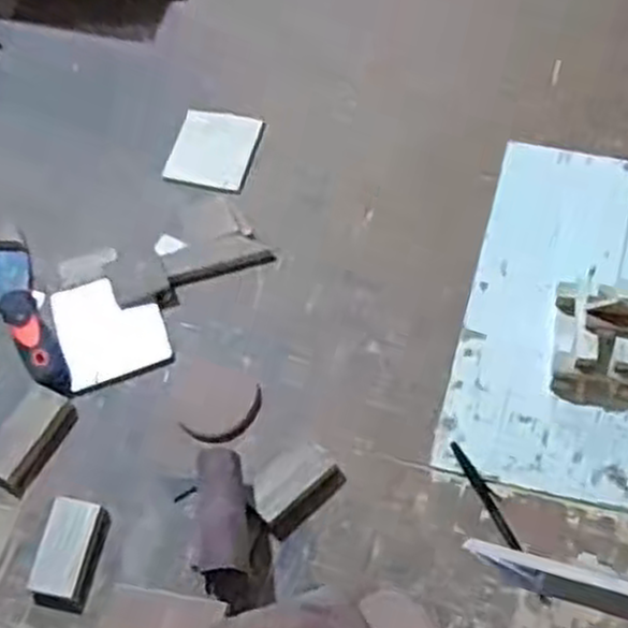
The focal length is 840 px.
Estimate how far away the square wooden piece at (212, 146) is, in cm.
87.5
